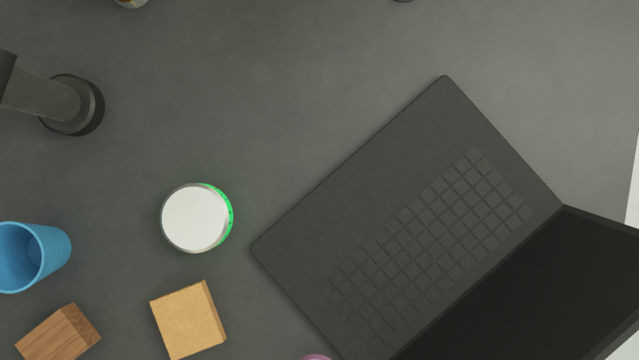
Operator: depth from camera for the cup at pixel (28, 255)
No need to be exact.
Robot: about 633 millimetres
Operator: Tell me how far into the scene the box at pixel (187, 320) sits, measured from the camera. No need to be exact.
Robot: about 612 millimetres
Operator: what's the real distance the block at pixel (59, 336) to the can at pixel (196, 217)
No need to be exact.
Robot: about 220 millimetres
